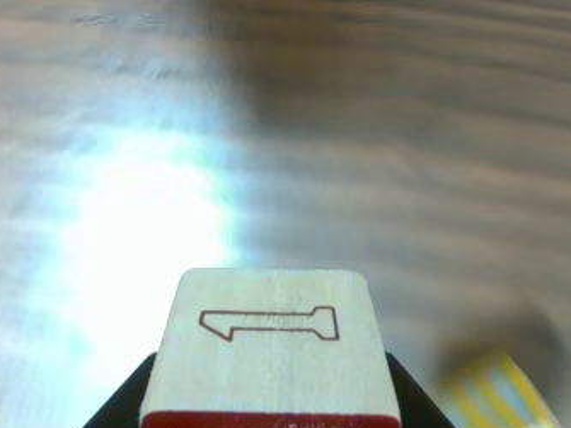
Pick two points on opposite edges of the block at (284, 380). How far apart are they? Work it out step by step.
Actual size ~ 3.0 cm
Opposite edges: (150, 380), (389, 380)
Size in pixels = 389 - 150 = 239 px
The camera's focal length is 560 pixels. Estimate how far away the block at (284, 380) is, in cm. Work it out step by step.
Distance = focal length * actual size / size in pixels = 560 * 3.0 / 239 = 7.0 cm
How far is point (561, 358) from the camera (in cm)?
17.9
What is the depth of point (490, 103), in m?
0.147
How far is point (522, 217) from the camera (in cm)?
16.0
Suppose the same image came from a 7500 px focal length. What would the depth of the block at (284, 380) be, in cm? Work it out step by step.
Distance = focal length * actual size / size in pixels = 7500 * 3.0 / 239 = 94.1 cm
